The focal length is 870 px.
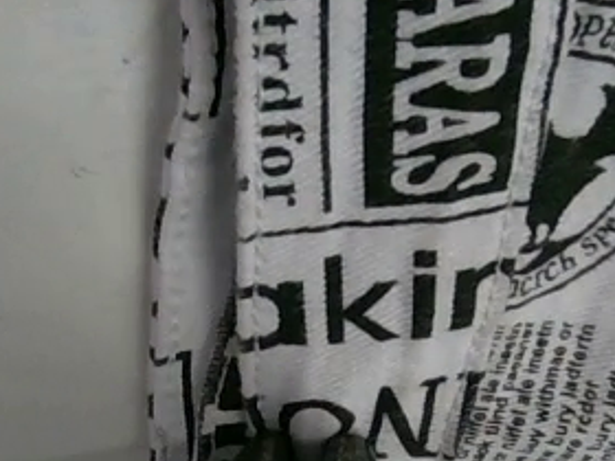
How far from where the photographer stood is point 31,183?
11.6 cm

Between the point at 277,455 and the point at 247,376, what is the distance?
13 millimetres

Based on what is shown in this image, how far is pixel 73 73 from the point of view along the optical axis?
0.112 metres

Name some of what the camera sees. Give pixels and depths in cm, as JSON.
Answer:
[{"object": "waistband", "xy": [312, 350], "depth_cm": 13.3}]

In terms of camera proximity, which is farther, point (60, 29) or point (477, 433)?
point (477, 433)

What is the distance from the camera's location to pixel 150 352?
5.23 inches

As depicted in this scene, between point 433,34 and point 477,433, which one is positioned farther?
point 477,433

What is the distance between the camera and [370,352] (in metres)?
0.136

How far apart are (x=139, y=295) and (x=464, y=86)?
0.055 metres

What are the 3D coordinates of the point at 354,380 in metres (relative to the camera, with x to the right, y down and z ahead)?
(0.008, 0.024, 0.138)

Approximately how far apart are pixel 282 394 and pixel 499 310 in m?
0.038

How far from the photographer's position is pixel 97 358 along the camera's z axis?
131 mm

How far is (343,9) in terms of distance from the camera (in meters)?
0.111

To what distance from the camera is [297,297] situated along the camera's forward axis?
12.8cm

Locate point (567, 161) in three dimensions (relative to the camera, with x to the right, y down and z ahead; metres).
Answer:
(0.039, -0.010, 0.131)

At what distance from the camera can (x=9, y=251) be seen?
0.119 metres
